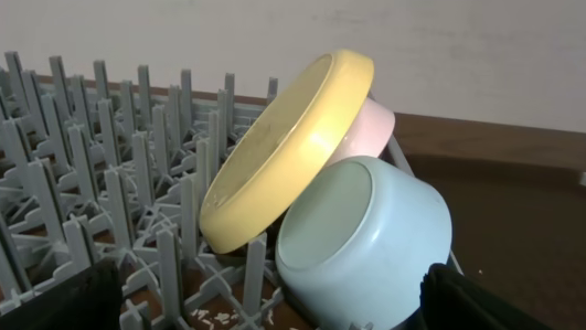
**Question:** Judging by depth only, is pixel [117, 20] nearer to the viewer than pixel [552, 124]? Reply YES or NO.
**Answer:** YES

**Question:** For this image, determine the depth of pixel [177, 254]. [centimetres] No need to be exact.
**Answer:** 22

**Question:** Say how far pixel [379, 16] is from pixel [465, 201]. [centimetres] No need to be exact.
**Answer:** 30

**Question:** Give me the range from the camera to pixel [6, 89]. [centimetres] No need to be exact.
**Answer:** 44

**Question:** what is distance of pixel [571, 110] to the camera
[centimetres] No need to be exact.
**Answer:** 62

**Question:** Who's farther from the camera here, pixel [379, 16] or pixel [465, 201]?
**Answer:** pixel [379, 16]

